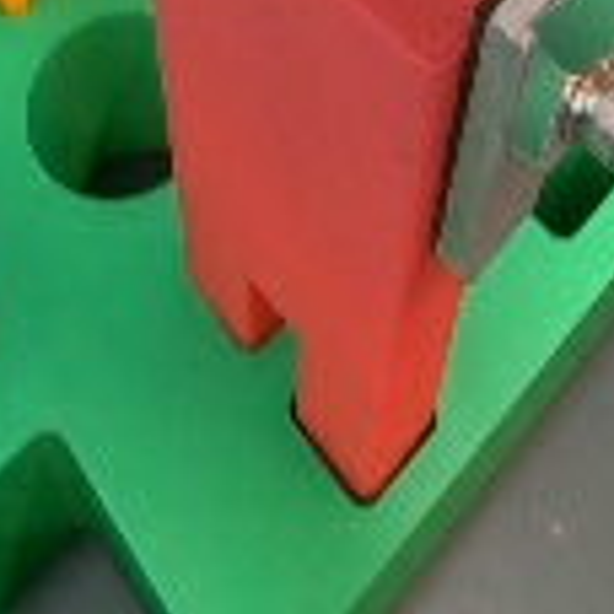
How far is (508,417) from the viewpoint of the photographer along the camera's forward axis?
20.8 centimetres

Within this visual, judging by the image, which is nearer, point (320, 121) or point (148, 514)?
point (320, 121)

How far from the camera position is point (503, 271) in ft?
0.709

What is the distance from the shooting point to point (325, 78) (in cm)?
12.5

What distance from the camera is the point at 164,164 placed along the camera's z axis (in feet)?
0.937

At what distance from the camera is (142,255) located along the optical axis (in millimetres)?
214

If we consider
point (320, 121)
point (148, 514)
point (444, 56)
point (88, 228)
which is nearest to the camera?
point (444, 56)

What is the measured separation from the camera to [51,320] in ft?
0.675

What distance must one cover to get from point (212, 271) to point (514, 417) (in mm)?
80

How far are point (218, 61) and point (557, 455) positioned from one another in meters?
0.152

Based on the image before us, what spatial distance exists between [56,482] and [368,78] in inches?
5.17

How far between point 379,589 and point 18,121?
0.440 feet

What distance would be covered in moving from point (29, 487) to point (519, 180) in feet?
0.442

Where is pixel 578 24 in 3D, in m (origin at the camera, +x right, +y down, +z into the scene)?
(0.032, -0.025, 0.100)

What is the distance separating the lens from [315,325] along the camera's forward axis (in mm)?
171

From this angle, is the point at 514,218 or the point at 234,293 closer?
the point at 514,218

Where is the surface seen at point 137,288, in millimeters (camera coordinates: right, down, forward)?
(-43, -4, 210)

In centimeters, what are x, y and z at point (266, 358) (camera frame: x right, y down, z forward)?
(-1.0, 0.9, 20.4)

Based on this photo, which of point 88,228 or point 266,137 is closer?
point 266,137

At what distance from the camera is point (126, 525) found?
0.187 meters

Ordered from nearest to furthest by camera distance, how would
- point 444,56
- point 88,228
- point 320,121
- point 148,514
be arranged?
point 444,56
point 320,121
point 148,514
point 88,228

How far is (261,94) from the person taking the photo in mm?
141

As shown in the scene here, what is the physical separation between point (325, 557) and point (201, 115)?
0.251ft
